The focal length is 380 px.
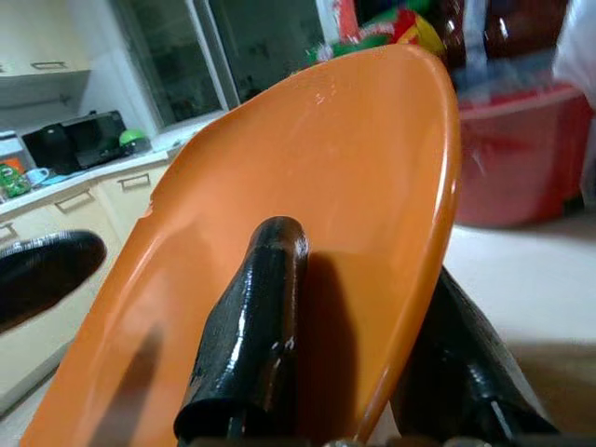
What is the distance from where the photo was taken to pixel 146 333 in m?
0.171

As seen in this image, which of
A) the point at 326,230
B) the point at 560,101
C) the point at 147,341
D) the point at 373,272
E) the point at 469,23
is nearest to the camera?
the point at 373,272

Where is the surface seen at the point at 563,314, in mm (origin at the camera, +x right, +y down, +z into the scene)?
(116, 41, 165)

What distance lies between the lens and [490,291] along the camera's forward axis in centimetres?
19.4

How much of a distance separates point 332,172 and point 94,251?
10.1cm

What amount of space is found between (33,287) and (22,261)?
0.010 meters

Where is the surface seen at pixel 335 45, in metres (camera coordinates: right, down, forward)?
(0.043, -0.200, 0.427)

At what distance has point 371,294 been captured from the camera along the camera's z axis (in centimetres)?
7.3

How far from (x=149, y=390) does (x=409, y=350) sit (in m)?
0.117

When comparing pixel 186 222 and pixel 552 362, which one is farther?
pixel 186 222

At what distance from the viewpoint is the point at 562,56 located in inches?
7.99

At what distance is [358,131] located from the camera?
4.74 inches

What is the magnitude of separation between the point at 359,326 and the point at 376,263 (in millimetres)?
15

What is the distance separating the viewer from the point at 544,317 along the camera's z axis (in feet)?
0.545

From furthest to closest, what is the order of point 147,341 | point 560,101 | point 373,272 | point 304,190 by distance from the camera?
point 560,101
point 147,341
point 304,190
point 373,272

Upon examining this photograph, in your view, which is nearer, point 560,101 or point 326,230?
point 326,230

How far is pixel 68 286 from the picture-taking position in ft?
0.483

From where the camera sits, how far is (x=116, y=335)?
0.184m

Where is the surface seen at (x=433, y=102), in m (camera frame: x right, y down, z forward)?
(0.029, -0.025, 0.080)

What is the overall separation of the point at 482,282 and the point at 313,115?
13.2 cm

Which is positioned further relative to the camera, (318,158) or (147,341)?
(147,341)

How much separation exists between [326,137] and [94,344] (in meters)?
0.154

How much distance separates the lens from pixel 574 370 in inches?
5.45
